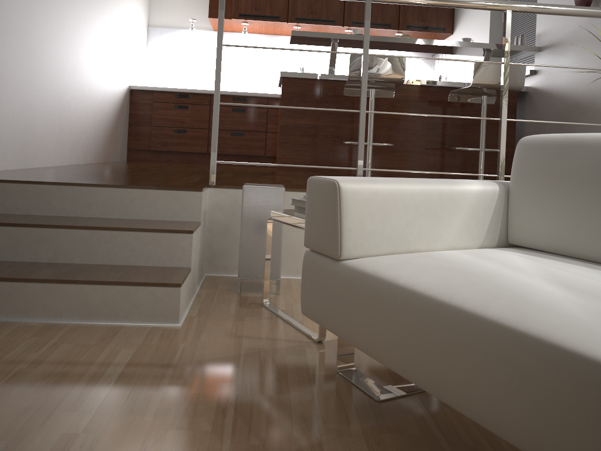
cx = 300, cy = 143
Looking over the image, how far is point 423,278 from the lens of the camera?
110 cm

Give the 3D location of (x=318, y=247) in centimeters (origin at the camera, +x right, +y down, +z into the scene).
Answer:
(5, 28, 137)

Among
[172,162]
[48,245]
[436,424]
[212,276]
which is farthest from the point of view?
[172,162]

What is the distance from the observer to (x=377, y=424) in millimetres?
1231

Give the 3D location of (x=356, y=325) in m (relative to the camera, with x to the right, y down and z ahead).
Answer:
(0.13, 0.42, 1.20)

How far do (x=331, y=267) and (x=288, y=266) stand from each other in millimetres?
1344

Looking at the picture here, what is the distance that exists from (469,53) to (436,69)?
2.26m

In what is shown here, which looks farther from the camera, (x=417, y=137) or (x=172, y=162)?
(x=172, y=162)

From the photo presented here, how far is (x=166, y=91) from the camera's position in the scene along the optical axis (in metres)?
5.53

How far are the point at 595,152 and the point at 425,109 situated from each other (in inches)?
102

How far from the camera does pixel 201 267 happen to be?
2.46 meters

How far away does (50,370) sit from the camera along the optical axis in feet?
4.69

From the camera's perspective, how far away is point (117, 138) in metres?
5.13

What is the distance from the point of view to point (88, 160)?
4313 millimetres

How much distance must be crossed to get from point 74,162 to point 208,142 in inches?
68.1

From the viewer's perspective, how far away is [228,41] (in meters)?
6.19

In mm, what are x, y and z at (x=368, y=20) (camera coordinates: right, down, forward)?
(353, -639, 2673)

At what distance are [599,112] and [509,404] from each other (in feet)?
9.25

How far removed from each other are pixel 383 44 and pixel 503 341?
10.6ft

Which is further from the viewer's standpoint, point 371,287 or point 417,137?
point 417,137

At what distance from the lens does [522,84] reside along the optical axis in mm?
3438

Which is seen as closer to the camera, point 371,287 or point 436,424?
point 371,287

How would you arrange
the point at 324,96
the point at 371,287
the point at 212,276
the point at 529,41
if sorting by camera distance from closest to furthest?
the point at 371,287 → the point at 212,276 → the point at 324,96 → the point at 529,41
